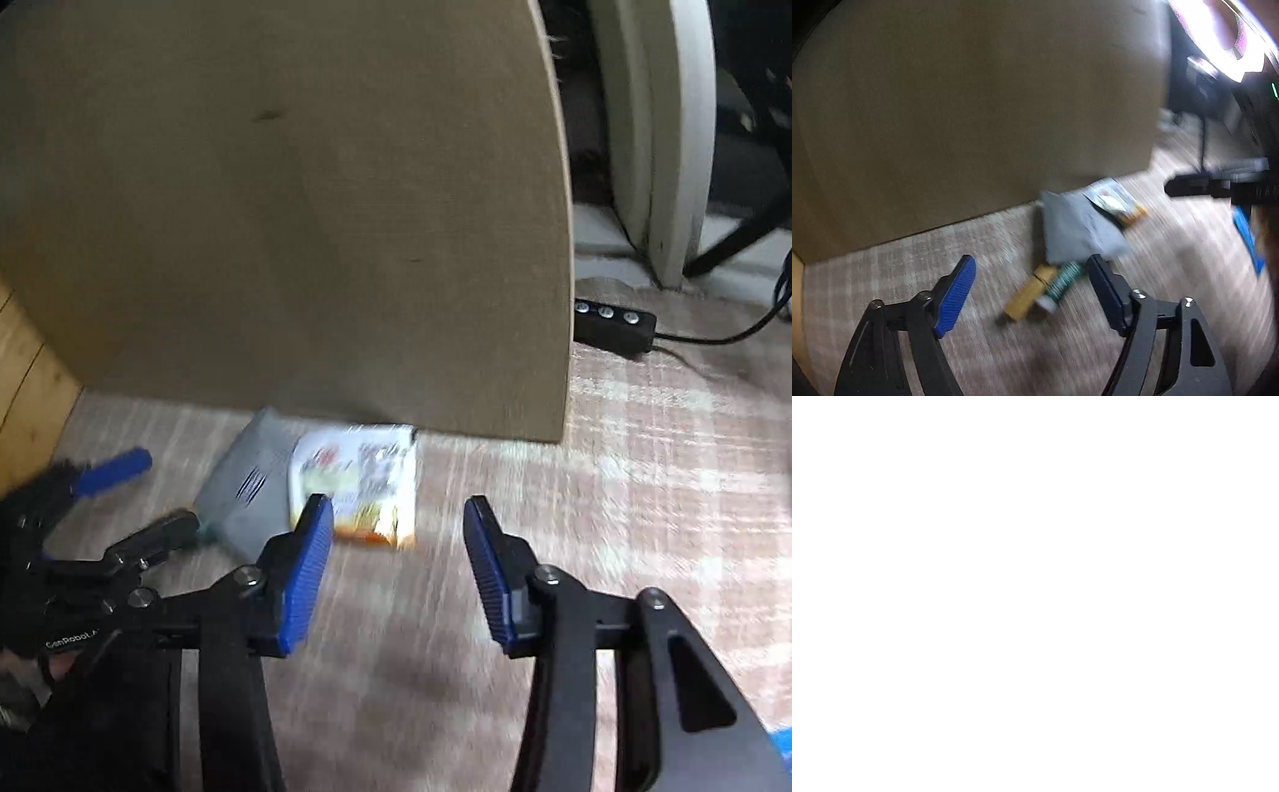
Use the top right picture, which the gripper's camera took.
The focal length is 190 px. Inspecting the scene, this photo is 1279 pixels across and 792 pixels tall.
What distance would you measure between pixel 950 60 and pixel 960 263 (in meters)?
0.13

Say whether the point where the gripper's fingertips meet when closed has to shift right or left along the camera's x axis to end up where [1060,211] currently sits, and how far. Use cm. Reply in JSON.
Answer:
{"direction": "right", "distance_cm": 2.4}

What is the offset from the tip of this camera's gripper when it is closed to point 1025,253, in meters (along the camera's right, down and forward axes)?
(-0.006, 0.005, 0.027)

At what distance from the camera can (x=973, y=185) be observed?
0.15 m

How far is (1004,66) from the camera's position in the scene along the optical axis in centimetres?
9.9

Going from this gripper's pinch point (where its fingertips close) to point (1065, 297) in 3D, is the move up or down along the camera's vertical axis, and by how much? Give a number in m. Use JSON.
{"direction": "down", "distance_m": 0.037}

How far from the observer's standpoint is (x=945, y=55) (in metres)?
0.08

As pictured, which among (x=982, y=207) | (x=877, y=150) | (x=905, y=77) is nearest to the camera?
(x=905, y=77)

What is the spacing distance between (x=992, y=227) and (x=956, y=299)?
94mm

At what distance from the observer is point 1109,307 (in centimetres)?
7.8

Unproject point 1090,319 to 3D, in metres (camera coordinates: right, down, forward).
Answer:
(0.045, 0.088, 0.121)

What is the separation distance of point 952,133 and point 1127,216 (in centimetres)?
16.8

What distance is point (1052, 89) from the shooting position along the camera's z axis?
12.0cm

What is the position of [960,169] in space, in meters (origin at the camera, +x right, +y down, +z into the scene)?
(-0.056, -0.028, 0.136)

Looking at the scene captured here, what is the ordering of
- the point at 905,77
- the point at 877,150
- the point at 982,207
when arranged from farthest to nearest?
the point at 982,207 → the point at 877,150 → the point at 905,77

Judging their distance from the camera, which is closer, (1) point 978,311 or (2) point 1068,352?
(2) point 1068,352

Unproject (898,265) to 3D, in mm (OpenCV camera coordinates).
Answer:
(-131, 58, 143)

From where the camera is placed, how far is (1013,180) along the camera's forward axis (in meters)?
0.16

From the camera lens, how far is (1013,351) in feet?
0.35

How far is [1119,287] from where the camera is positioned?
0.264ft

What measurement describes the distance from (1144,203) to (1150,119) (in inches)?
3.87

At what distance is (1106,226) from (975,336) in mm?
143

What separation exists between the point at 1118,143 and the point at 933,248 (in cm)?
21.1

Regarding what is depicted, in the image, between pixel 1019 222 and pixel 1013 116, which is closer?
pixel 1013 116

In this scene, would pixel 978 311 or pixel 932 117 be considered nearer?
pixel 932 117

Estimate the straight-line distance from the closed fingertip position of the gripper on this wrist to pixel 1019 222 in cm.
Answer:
5.2

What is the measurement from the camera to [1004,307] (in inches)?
5.04
